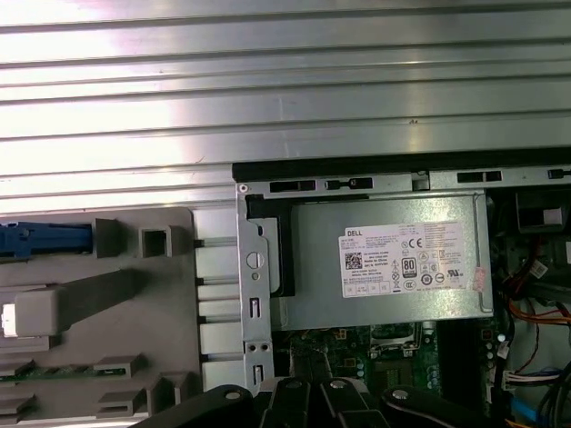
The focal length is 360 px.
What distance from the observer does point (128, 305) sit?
1.201 feet

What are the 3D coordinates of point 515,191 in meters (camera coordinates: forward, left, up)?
(0.220, -0.143, 0.014)

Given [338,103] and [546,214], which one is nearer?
[546,214]

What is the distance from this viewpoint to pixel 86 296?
0.28 metres

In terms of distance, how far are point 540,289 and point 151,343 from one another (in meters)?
0.38

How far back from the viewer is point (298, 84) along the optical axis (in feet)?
1.26

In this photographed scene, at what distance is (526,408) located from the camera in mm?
317

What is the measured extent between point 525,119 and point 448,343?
0.25m

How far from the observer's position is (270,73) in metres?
0.38

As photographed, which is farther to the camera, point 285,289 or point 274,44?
point 274,44

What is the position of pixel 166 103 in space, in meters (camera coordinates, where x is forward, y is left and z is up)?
(0.381, 0.126, 0.117)

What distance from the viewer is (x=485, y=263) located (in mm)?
219

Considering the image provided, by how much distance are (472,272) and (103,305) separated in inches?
11.33

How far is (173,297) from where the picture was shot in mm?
367

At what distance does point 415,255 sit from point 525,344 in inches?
9.05

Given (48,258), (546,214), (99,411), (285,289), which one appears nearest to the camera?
(285,289)

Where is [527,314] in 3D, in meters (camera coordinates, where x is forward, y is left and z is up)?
(0.330, -0.227, -0.095)

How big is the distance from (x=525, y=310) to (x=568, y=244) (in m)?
0.09

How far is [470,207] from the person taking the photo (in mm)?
220

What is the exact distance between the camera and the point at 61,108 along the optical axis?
0.38 metres

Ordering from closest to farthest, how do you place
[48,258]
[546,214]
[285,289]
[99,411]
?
[285,289], [546,214], [99,411], [48,258]

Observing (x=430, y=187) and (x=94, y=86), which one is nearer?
(x=430, y=187)

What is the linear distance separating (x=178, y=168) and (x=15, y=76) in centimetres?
20.0
